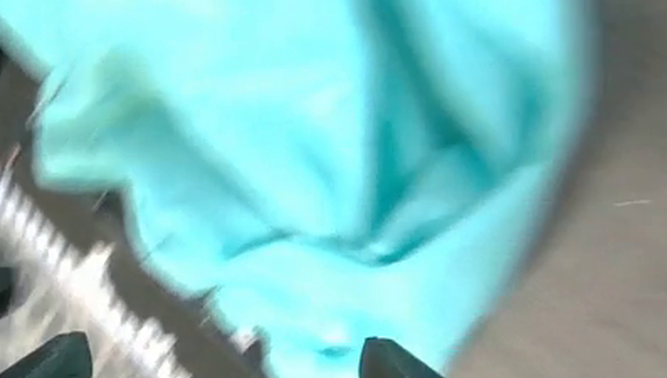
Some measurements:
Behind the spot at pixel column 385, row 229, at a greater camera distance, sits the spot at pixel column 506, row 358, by 53mm.
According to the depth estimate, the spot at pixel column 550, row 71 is 210mm from the camera.
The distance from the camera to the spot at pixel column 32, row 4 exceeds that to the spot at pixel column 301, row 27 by 100mm.
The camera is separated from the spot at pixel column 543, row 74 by 212mm.
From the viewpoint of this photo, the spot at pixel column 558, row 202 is 252mm away.
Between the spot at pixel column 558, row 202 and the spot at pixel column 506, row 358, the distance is 65mm.
